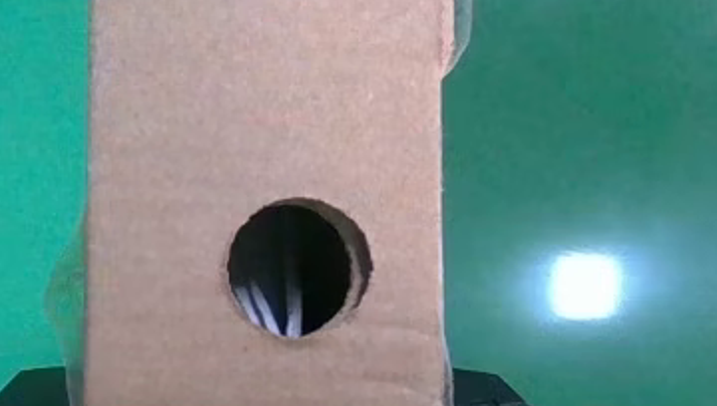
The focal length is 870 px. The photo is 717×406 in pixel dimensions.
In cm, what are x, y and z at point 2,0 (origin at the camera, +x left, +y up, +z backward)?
(22.7, 13.0, -54.4)

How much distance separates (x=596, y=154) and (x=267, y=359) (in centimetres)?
63.1

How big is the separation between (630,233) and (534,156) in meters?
0.10

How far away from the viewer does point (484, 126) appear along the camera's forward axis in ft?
2.24

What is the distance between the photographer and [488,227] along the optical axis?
2.194ft

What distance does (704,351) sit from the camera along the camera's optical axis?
0.72 meters

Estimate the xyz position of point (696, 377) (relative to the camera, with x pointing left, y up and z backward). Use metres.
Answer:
(-0.256, -0.137, -0.711)

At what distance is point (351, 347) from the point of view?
0.12 metres

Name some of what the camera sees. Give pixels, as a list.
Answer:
- box (259, 289)

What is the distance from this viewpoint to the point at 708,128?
2.485 feet

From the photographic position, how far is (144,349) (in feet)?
0.37

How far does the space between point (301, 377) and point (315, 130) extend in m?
0.03

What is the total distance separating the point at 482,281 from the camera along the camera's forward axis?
0.66 meters

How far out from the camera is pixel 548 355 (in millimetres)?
664

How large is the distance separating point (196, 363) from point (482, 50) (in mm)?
602
